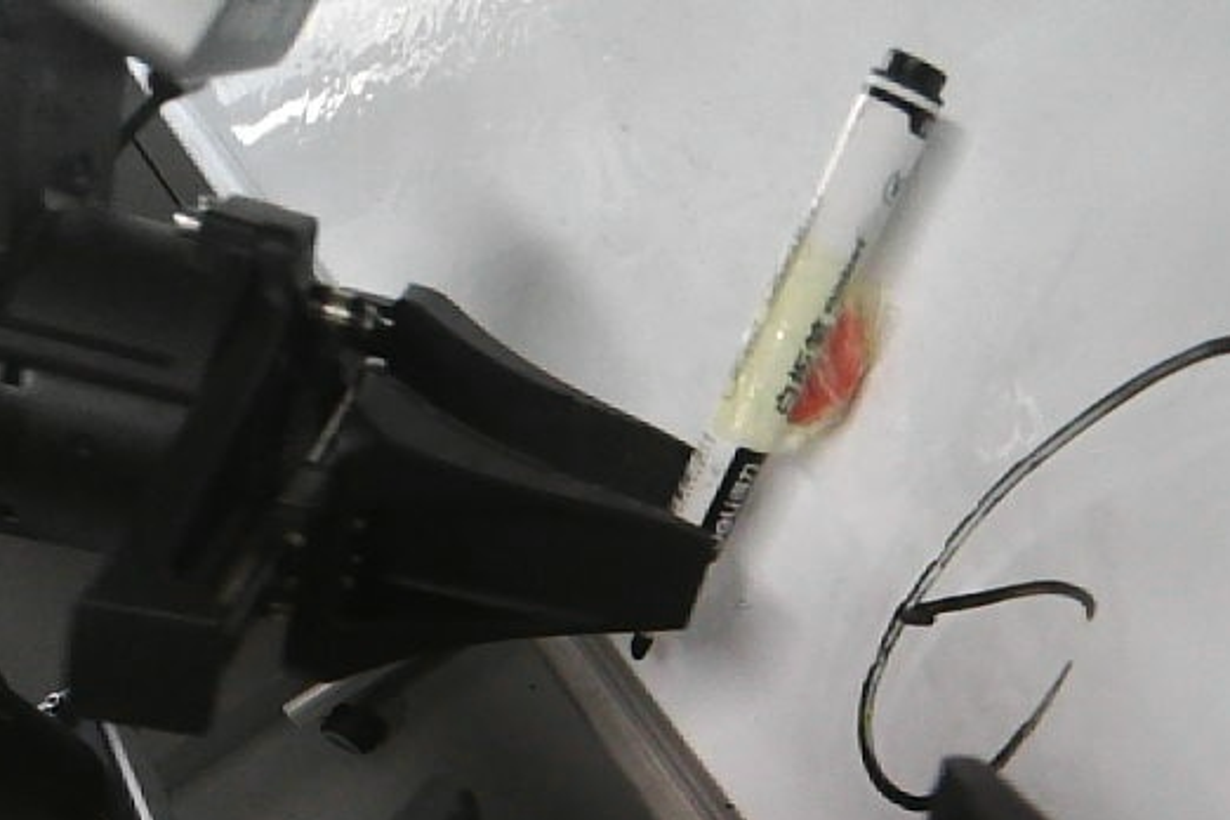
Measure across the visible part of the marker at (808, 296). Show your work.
Actual size ≈ 1.5 cm
Edges: (773, 280), (839, 311)
Size in the image = √((839 - 773)² + (311 - 280)²) = 73 px
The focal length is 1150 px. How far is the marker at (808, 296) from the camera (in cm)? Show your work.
Distance from the camera = focal length · actual size / size in the image = 1150 · 1.5 / 73 = 23.6 cm
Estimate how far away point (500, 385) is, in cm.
22.5
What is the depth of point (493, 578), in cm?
20.3
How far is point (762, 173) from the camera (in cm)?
27.7
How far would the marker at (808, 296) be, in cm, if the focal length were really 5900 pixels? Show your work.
Distance from the camera = focal length · actual size / size in the image = 5900 · 1.5 / 73 = 121.2 cm
